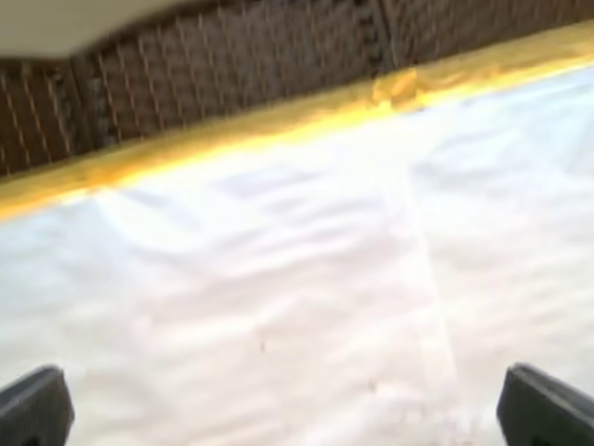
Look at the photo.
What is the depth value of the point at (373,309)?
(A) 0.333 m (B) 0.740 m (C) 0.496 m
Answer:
B
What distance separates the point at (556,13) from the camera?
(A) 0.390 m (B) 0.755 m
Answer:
B
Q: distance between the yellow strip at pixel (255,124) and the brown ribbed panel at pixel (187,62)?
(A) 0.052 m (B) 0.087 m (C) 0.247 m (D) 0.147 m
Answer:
D
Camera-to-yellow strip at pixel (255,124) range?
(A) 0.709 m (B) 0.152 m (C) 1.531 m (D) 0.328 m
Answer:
A
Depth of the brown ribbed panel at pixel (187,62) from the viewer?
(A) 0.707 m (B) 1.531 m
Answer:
A
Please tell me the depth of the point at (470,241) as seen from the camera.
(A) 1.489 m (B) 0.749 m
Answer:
B
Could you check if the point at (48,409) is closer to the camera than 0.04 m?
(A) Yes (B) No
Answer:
B
